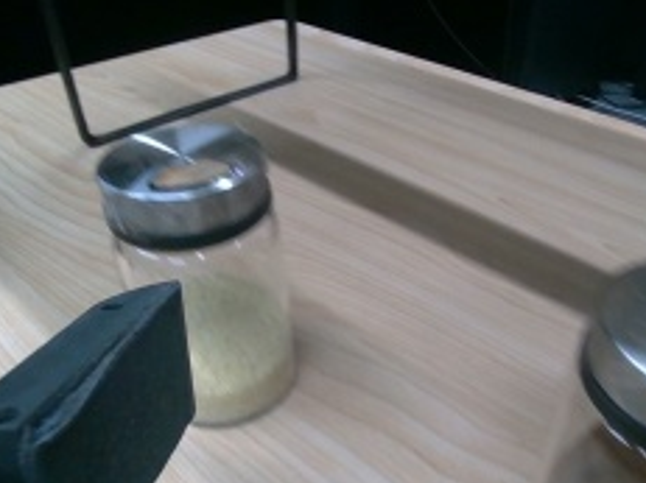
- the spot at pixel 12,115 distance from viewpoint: 465 mm
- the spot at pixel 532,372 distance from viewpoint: 232 mm
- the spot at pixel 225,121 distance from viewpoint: 442 mm
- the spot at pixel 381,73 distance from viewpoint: 512 mm
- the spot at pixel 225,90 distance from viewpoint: 488 mm
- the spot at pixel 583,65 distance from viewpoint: 1864 mm
